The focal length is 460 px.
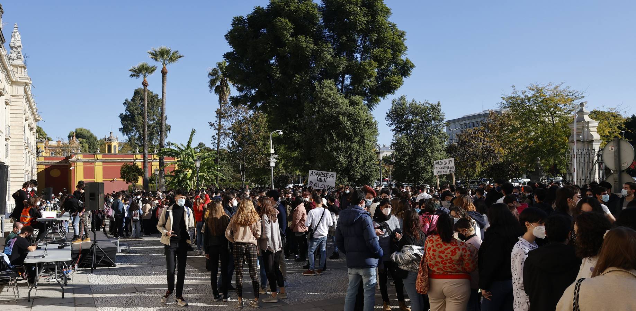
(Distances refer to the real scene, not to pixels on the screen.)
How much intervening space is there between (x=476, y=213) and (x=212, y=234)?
14.1ft

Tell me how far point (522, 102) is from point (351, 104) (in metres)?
13.3

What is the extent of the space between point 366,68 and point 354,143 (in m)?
4.34

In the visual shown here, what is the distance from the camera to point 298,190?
17031 mm

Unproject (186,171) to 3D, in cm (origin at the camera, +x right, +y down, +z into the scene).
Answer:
(-963, 120, 3372)

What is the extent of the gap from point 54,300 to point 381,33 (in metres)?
23.2

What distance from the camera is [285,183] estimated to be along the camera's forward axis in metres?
48.7

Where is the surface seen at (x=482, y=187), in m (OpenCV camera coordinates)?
(4.47, 0.87, 12.56)

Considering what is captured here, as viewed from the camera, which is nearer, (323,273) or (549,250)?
(549,250)

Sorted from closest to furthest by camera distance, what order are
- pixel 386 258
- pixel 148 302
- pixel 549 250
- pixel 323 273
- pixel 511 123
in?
pixel 549 250 → pixel 386 258 → pixel 148 302 → pixel 323 273 → pixel 511 123

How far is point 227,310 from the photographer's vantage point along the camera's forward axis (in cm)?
755

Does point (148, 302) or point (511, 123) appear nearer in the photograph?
point (148, 302)

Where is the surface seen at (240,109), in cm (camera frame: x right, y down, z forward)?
(-671, -400, 3997)

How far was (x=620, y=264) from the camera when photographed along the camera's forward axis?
2.59 meters

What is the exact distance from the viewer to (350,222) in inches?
247

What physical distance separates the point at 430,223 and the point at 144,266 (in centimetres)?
825

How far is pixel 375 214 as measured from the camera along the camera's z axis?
321 inches

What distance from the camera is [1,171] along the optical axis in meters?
16.8

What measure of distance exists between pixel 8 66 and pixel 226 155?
17.4 metres

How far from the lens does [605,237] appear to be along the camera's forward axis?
2729mm

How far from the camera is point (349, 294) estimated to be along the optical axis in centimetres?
633

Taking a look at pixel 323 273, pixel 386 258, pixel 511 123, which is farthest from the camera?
pixel 511 123

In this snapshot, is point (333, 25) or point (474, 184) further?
point (474, 184)
